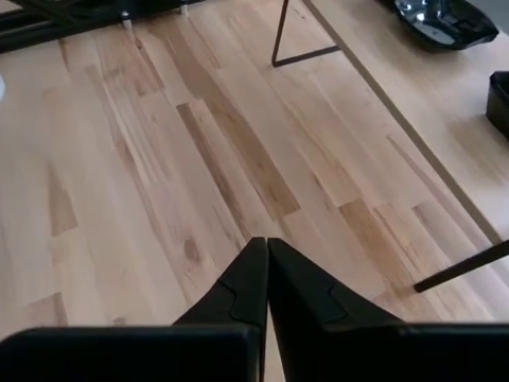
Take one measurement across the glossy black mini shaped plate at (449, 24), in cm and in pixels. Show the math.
Real size ≈ 9.7 cm
Opposite edges: (404, 24), (493, 24)
Size in pixels = 493 − 404 = 89 px
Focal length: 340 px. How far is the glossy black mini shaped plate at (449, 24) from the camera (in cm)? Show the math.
Depth = focal length × real size ÷ size in pixels = 340 × 9.7 ÷ 89 = 37.1 cm
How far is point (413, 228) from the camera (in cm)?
45.1
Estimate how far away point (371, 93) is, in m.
0.560
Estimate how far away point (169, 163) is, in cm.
48.1
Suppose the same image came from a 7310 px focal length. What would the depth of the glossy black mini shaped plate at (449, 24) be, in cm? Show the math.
Depth = focal length × real size ÷ size in pixels = 7310 × 9.7 ÷ 89 = 796.7 cm
